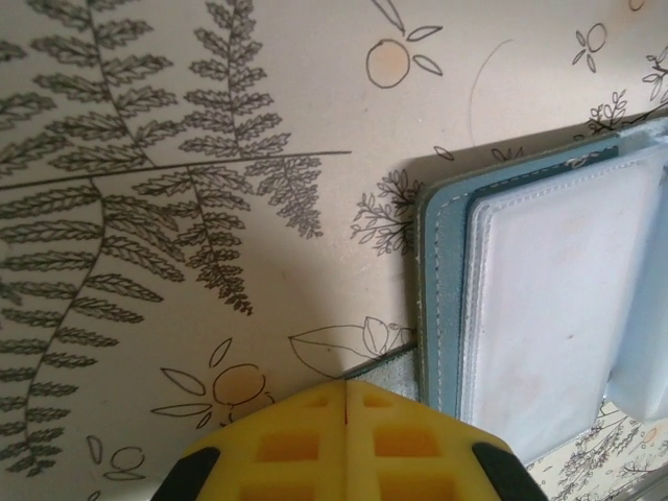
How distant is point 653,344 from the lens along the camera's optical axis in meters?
0.122

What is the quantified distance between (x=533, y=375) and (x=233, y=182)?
96 millimetres

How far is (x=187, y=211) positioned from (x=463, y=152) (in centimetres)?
5.5

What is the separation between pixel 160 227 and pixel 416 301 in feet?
0.184

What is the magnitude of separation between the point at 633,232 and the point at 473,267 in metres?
0.054

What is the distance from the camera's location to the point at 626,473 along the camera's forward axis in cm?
20.4

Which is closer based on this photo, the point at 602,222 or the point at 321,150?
the point at 321,150

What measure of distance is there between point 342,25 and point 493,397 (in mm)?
95

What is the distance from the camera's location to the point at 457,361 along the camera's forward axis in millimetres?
97

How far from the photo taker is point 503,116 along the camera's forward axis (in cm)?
8.4

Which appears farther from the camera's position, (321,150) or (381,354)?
(381,354)

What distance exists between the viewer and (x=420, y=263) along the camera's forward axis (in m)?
0.085

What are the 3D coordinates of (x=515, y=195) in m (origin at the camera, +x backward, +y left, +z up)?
(-0.083, -0.036, 0.011)

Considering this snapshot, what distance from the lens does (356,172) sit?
0.246 feet

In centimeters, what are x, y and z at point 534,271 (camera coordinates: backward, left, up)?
(-9.4, -4.6, -0.5)

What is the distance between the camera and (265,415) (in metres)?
0.074

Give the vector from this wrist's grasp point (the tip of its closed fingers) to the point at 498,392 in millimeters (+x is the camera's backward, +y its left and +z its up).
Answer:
(-14, -41, -3)

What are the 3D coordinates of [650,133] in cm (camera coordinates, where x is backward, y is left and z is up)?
(-10.0, -7.8, 2.9)

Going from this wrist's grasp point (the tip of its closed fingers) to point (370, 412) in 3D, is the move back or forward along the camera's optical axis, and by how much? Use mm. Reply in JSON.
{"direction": "back", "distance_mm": 20}

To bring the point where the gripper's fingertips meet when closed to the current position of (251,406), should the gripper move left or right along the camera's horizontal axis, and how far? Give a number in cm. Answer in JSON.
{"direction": "left", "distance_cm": 2.0}

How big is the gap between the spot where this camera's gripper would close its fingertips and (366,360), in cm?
1.0

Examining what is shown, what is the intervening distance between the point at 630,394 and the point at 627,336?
0.067 feet

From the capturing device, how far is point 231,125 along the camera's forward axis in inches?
2.47

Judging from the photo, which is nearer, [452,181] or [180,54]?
[180,54]

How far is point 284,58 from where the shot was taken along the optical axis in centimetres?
6.2
